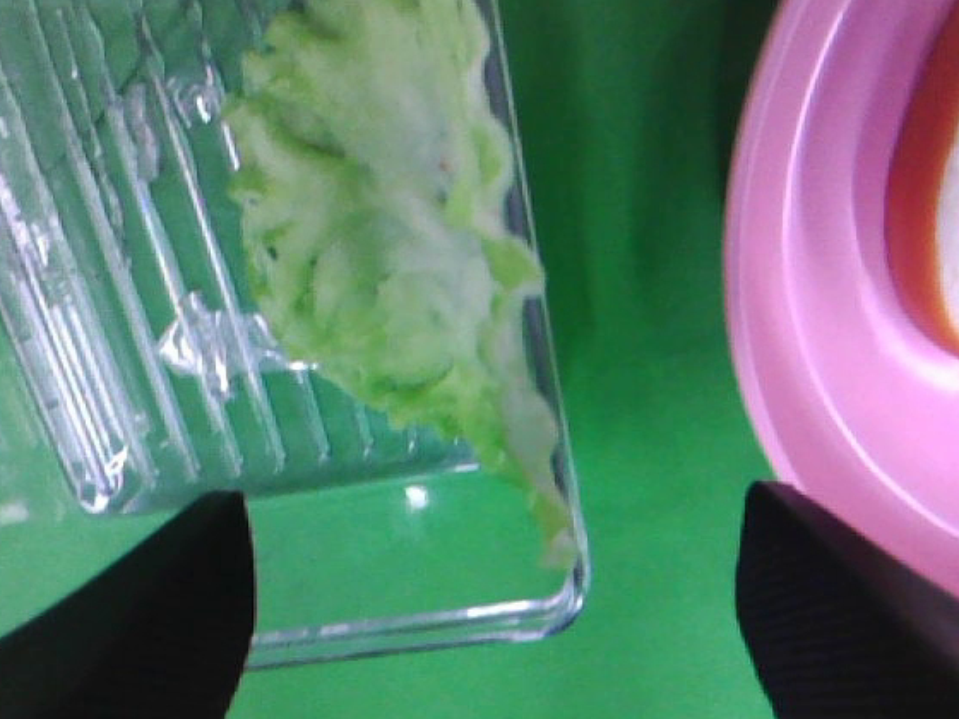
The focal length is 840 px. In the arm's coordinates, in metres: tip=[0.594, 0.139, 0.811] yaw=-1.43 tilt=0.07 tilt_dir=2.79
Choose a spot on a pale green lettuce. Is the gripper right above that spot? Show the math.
Pale green lettuce: at (394, 281)
Going straight down, the gripper lands at: (498, 326)
Offset right in the image ≈ -0.022 m
Offset up in the image ≈ 0.012 m
Image right, in the arm's axes = (cos(yaw), sin(yaw)) = (cos(-1.43), sin(-1.43)) = (0.140, -0.990)
Image up, in the arm's axes = (-sin(yaw), cos(yaw)) = (0.990, 0.140)
Move = offset right × image right + offset up × image up = -0.022 × (0.140, -0.990) + 0.012 × (0.990, 0.140) = (0.009, 0.023) m
Target = tip + move = (0.594, 0.139) + (0.009, 0.023) = (0.603, 0.162) m
Length of the move = √(0.009² + 0.023²) = 0.025 m
Lined up (within 0.02 m)? 0.025 ≥ 0.02, so no
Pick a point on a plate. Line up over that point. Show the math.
Plate: at (915, 444)
Going straight down, the gripper lands at: (498, 326)
Offset right in the image ≈ 0.091 m
Offset up in the image ≈ -0.018 m
Image right, in the arm's axes = (cos(yaw), sin(yaw)) = (cos(-1.43), sin(-1.43)) = (0.140, -0.990)
Image up, in the arm's axes = (-sin(yaw), cos(yaw)) = (0.990, 0.140)
Move = offset right × image right + offset up × image up = 0.091 × (0.140, -0.990) + (-0.018) × (0.990, 0.140) = (-0.005, -0.093) m
Target = tip + move = (0.594, 0.139) + (-0.005, -0.093) = (0.589, 0.046) m
Length of the move = √((-0.005)² + (-0.093)²) = 0.093 m
Lined up before moving (within 0.02 m)? 0.093 ≥ 0.02, so no
